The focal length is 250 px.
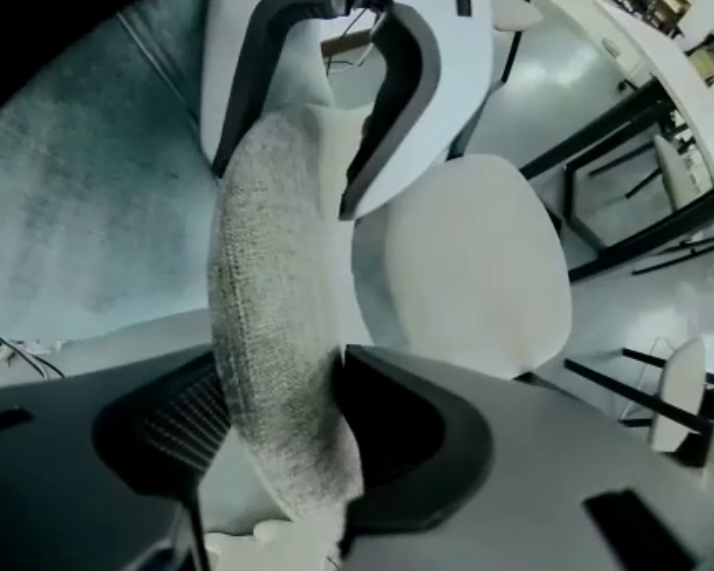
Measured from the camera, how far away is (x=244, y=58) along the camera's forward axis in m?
0.052

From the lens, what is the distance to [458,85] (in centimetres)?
6.2

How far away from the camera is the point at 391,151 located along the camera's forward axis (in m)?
0.077

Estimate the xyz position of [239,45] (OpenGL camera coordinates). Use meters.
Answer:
(-0.033, 0.074, -0.048)

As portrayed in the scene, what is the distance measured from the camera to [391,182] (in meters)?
0.089

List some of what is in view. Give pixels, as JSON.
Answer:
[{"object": "backrest", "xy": [267, 257]}]

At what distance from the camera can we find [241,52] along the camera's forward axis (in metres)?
0.050

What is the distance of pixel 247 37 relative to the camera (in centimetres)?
4.7

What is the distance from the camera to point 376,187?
0.090 metres

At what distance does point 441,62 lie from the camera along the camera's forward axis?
5.6 centimetres
